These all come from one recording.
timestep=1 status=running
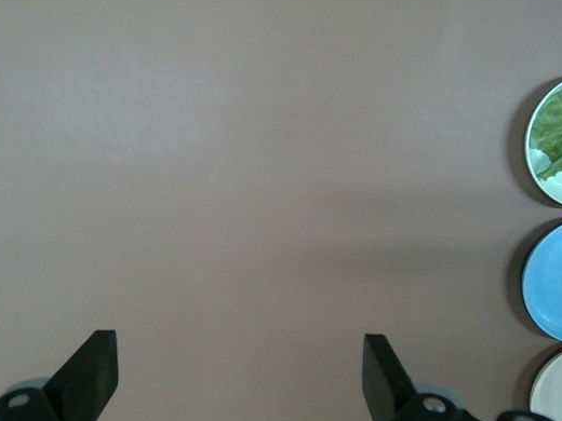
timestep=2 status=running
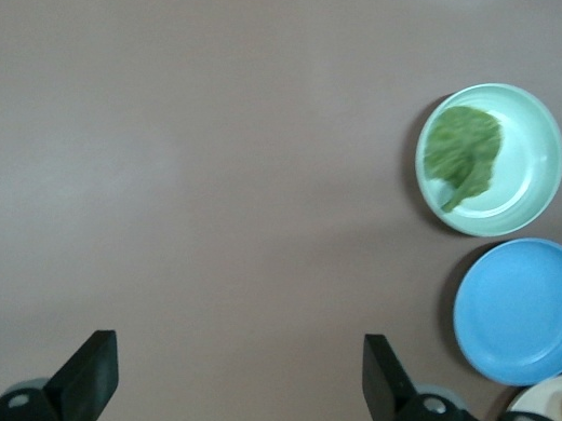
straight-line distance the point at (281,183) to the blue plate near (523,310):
37.7 cm.
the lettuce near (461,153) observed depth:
55.2 cm.
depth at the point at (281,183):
54.5 cm.
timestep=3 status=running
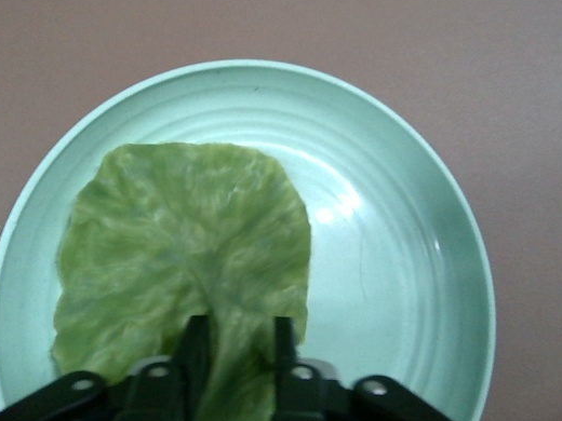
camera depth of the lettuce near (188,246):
16.4 cm.
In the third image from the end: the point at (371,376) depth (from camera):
13.9 cm.
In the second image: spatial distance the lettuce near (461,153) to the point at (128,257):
45.2 cm.
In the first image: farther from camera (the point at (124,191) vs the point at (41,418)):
The point at (124,191).
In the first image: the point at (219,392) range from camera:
67.1 cm.
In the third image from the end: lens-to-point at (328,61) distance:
59.8 cm.
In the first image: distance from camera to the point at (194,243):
63.2 cm.
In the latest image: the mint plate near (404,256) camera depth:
19.8 cm.
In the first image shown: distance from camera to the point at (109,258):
63.1 cm.
